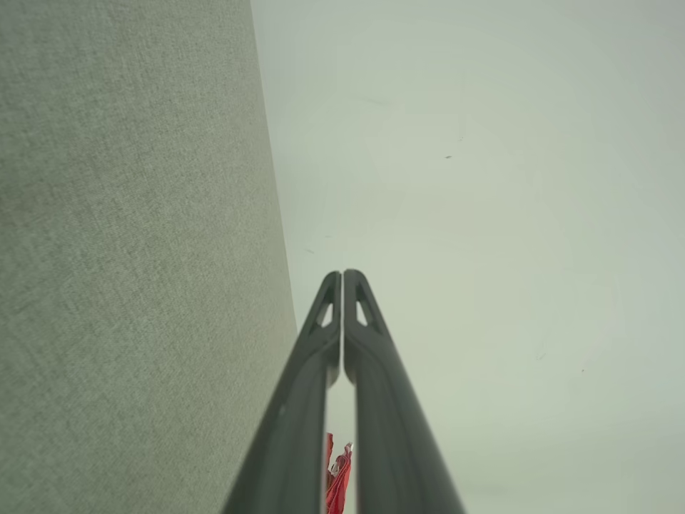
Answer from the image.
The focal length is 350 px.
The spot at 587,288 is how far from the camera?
about 470 millimetres
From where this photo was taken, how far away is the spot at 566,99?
about 389 millimetres
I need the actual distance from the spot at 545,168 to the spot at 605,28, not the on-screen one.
about 150 millimetres
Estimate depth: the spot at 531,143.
about 412 millimetres
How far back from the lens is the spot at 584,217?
about 437 millimetres
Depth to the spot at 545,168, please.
about 418 millimetres
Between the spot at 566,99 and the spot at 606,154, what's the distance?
about 82 millimetres
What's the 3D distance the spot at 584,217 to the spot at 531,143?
about 119 millimetres
